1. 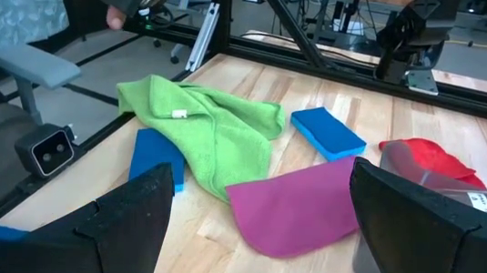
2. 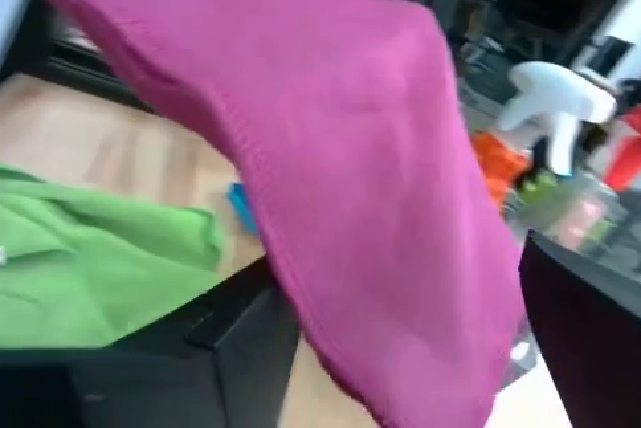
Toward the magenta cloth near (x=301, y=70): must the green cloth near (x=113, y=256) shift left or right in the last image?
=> Right
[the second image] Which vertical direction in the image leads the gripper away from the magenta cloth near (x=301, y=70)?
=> Down
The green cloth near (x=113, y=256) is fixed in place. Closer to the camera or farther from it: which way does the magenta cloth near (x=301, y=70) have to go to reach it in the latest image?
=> Farther
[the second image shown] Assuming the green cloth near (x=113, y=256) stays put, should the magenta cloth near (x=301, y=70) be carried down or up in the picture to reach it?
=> Down
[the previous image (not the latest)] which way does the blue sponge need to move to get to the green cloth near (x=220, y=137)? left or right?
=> Left
